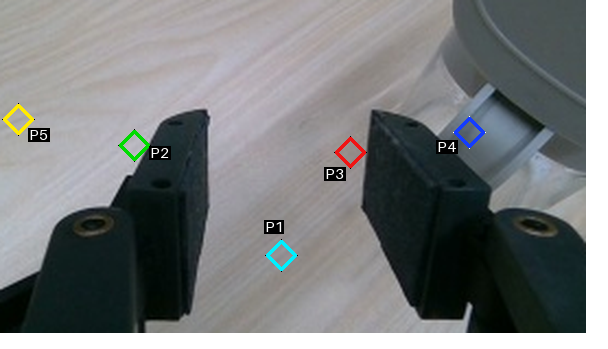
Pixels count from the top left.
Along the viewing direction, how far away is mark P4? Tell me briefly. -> In this image, the depth of mark P4 is roughly 5.7 in.
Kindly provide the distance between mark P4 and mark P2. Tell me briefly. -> Going straight from mark P4 to mark P2 covers 5.4 in.
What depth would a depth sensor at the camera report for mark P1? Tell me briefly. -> The camera is separated from mark P1 by 7.8 in.
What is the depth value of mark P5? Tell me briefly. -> Relative to the camera, mark P5 sits at a depth of 7.9 in.
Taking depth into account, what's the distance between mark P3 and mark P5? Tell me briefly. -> The direct distance between mark P3 and mark P5 works out to 6.0 in.
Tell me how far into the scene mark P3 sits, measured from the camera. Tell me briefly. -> The range from the camera to mark P3 is 9.1 in.
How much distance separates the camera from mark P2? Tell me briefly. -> The estimated depth of mark P2 from the camera is 8.2 in.
